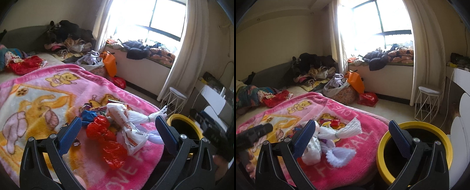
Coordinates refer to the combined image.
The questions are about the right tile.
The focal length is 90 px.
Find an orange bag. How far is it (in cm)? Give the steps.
Pixel: (356, 81)
Edge pixels: (348, 73), (364, 89)
Span in pixels = √((364 − 348)² + (89 − 73)²) = 23 px
Physical span ≈ 41.6 cm
Depth = focal length × physical span ÷ span in pixels = 90 × 41.6 ÷ 23 = 162.8 cm
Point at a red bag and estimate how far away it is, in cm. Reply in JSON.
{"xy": [367, 97], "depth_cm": 153.4}
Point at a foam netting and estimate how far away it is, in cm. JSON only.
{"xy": [344, 131], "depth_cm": 22.9}
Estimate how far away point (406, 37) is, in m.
1.42
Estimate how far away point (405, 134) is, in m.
0.07
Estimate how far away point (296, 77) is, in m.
1.58
